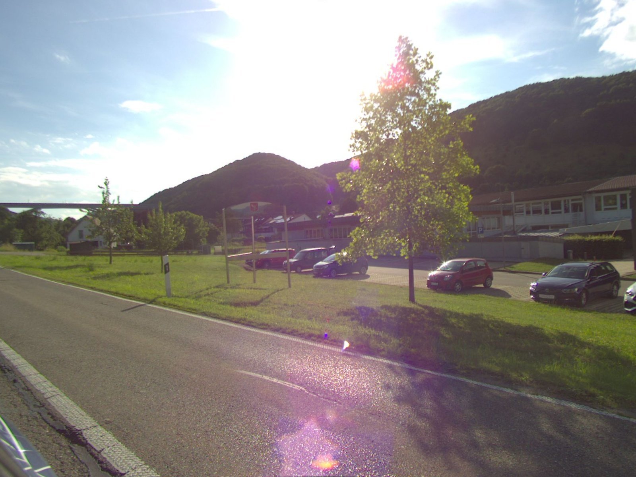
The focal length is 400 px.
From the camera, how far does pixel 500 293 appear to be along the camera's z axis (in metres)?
18.0

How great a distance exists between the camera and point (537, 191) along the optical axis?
171ft

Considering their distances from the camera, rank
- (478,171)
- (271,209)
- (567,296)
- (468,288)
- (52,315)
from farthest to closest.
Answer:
(468,288)
(271,209)
(567,296)
(478,171)
(52,315)

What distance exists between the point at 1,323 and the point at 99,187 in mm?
29776

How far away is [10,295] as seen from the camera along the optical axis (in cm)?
1121

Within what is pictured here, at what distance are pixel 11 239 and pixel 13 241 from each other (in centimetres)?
78

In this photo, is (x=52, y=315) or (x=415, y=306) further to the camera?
(x=415, y=306)

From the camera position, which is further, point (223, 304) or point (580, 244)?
point (580, 244)

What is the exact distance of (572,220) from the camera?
4428 cm

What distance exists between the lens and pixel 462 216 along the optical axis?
10512 millimetres

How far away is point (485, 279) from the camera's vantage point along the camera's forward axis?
19.6 meters

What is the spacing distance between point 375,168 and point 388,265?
2496cm

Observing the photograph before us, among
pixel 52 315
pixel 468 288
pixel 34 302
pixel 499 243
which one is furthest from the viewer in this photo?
pixel 499 243

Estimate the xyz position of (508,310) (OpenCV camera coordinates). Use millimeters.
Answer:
(5703, 2093, 11765)

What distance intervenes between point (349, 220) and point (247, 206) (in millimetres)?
31512

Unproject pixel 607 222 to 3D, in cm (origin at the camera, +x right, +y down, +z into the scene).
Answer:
(3073, -167, 4143)

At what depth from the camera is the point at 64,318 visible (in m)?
7.69

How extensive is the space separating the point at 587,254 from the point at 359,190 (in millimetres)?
31343

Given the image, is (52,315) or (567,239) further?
(567,239)

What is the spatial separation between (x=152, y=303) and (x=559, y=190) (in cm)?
5183

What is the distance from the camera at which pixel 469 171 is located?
11918 millimetres

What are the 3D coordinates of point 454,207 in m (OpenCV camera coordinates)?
(4.18, -0.93, 12.08)

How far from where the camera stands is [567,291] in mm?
14221
